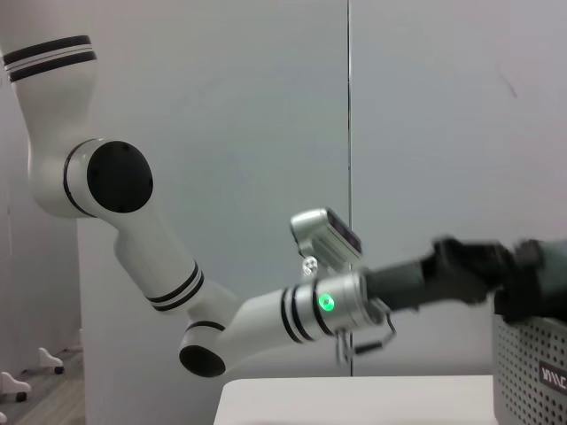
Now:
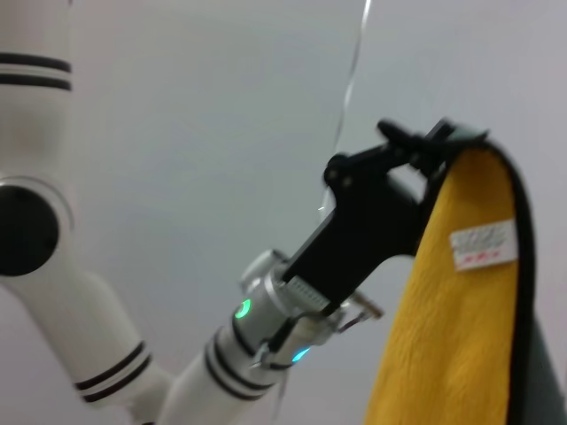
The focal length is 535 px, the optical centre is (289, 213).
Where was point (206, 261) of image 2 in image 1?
[258, 164]
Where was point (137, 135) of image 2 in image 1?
[167, 64]
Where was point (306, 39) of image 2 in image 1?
out of view
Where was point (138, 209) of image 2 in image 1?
[187, 132]
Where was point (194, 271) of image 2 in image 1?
[250, 175]
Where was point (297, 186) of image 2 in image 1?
[323, 74]
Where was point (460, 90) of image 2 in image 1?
out of view
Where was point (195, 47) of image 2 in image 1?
out of view
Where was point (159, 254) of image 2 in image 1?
[217, 167]
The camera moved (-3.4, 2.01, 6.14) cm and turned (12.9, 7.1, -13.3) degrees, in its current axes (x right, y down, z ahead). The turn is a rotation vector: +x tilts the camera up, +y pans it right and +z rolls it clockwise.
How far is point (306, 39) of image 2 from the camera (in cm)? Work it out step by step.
Same point in image 1: out of view, so can't triangulate
Depth ≈ 76.2 cm
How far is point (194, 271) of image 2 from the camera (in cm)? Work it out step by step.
Same point in image 1: (250, 175)
Lens distortion: small
Without the rotation = (250, 175) rotated by (-12.9, -7.1, 13.3) degrees = (178, 280)
Shift in x = 178 - 194 = -16 px
Pixels from centre = 178 - 289 = -111 px
Depth = (focal length × move right - pixels from centre × move ahead) / shift = (535 × (-3.4) - (-111) × 6.14) / (-16) = (-1819 - (-681.54)) / (-16) = -1137.46 / (-16) = 71.1 cm
